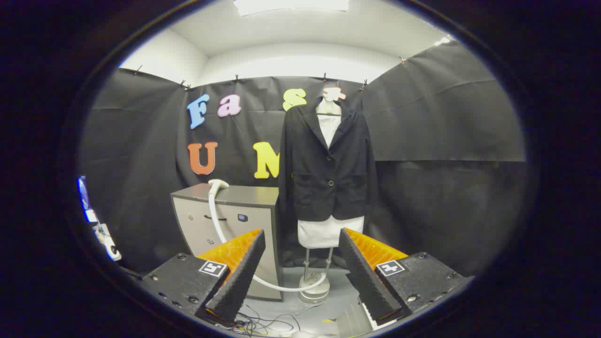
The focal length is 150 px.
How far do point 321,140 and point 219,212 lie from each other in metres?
0.56

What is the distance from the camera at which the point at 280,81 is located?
1048 millimetres

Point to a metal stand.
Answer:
(313, 284)

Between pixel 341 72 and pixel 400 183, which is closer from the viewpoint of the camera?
pixel 400 183

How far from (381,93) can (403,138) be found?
1.520 ft

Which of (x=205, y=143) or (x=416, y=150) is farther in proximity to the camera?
(x=205, y=143)

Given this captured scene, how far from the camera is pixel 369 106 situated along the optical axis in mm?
1045

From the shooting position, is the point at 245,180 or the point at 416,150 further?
the point at 245,180

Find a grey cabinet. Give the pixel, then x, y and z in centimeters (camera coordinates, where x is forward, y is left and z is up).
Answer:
(230, 220), at (54.1, 30.9, -23.4)

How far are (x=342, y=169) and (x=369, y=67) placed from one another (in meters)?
1.35

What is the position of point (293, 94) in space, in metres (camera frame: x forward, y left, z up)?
(1.071, 0.094, 0.721)

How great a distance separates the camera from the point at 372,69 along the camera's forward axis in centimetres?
105.6

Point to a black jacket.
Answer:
[327, 164]

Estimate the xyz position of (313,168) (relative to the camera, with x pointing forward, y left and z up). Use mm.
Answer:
(641, -36, 17)

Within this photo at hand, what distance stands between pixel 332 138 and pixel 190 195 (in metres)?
0.72

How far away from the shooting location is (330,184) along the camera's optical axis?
0.64 meters

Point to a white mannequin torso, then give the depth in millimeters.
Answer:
[330, 231], 650 millimeters

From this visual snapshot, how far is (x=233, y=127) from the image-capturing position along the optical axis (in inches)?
41.94

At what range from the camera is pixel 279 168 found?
27.06 inches

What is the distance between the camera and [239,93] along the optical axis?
3.376ft

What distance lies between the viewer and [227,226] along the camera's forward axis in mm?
543
